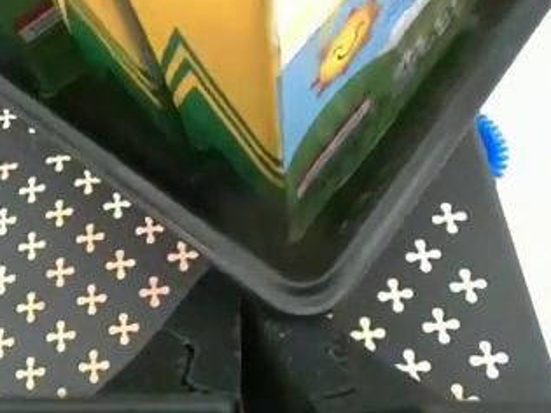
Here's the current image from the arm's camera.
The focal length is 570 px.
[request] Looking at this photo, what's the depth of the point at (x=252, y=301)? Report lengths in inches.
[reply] 3.4
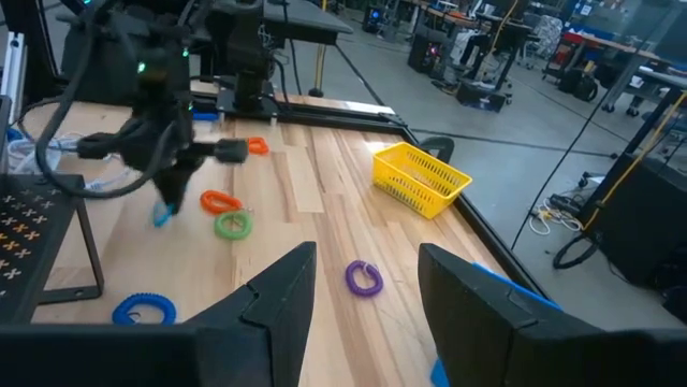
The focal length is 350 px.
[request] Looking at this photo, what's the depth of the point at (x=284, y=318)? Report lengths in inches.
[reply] 2.7
